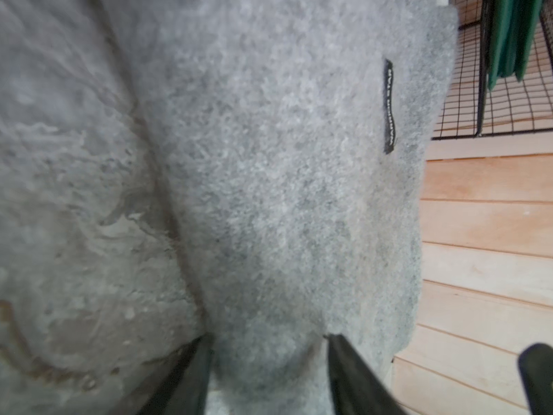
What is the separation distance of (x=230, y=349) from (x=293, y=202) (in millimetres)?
55

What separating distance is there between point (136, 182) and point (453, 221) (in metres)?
0.462

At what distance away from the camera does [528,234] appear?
0.343 m

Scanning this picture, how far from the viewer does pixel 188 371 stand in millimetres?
68

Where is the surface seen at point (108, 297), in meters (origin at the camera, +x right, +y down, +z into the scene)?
(-0.051, 0.025, 0.068)

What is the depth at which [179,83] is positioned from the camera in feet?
0.189

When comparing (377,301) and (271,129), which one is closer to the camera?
(271,129)

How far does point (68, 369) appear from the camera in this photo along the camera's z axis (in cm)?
6.1

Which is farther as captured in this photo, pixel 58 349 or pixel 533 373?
pixel 533 373

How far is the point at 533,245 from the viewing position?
34.3cm

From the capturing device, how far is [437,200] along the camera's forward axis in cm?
39.5

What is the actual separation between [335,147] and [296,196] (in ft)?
0.091

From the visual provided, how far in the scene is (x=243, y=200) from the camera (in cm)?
7.1

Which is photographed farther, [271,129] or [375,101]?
[375,101]

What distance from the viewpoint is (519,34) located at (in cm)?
19.0

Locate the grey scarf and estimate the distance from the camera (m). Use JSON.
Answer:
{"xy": [284, 180], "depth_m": 0.078}

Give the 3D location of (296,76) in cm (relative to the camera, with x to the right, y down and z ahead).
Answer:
(0.6, -3.8, 7.3)
